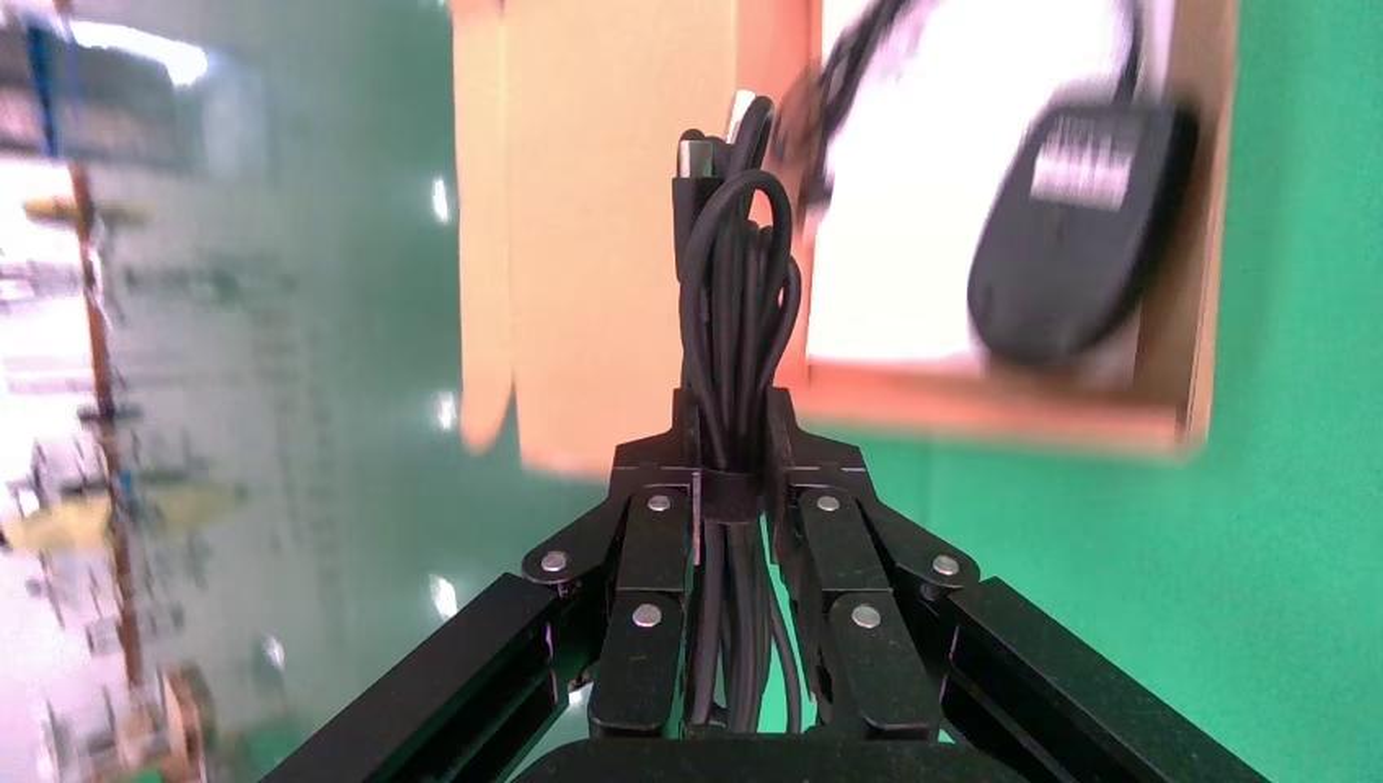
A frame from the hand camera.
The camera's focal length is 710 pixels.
(1) From this photo, how wide is the mouse @ 1069,229, in cm? Just the number.
Solution: 5.9
(2) how big is the mouse @ 1069,229 lengthwise
Report lengths in cm. Just the number.
Solution: 9.5
(3) the depth at the mouse @ 1069,229, in cm? Just the number.
Solution: 24.5
